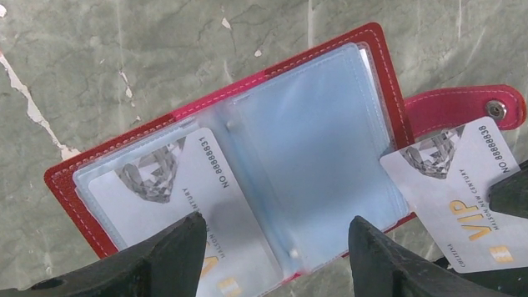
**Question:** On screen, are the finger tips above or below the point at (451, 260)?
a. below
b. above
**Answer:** b

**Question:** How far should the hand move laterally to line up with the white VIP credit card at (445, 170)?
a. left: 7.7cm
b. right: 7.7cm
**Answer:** b

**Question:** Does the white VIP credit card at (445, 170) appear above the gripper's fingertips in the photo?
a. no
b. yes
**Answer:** b

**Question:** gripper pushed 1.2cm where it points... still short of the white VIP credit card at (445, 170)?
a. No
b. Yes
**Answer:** b

